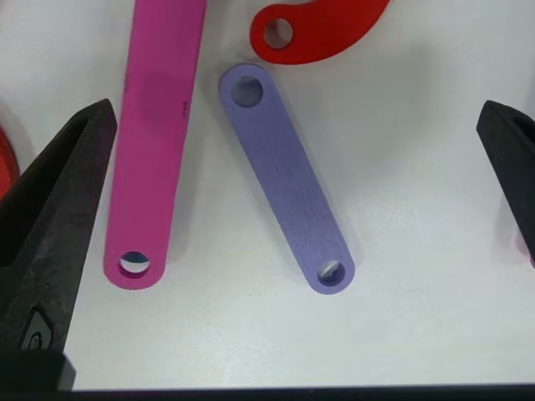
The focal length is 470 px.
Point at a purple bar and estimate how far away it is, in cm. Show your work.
Position in the image: (285, 176)
Endpoints: (262, 190), (311, 167)
Apparent span = sqrt((311 - 262)^2 + (190 - 167)^2) = 54 px
Physical span ≈ 1.8 cm
Depth = focal length * physical span / apparent span = 470 * 1.8 / 54 = 15.7 cm
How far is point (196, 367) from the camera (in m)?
0.17
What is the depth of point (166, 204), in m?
0.15
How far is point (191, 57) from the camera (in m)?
0.14
